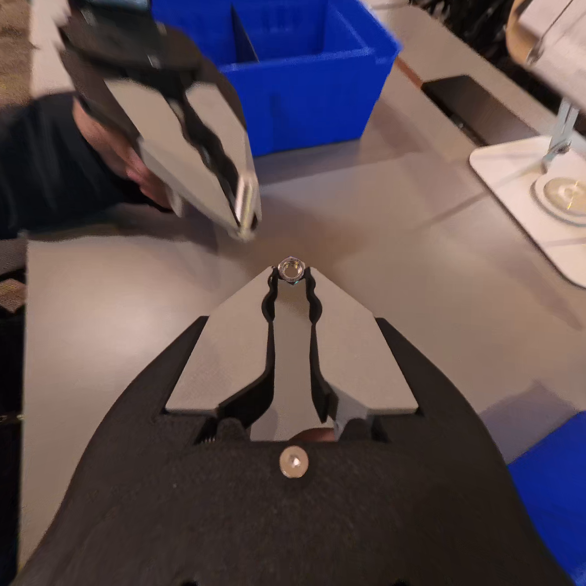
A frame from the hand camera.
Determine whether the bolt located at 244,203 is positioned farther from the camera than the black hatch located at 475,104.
No.

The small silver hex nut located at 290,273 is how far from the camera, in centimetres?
14.9 cm.

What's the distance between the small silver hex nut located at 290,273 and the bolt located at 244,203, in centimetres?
4.7 cm.

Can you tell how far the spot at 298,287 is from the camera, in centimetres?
25.5 cm.

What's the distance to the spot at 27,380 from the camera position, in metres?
0.208 m.

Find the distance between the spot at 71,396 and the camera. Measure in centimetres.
20.5 cm.

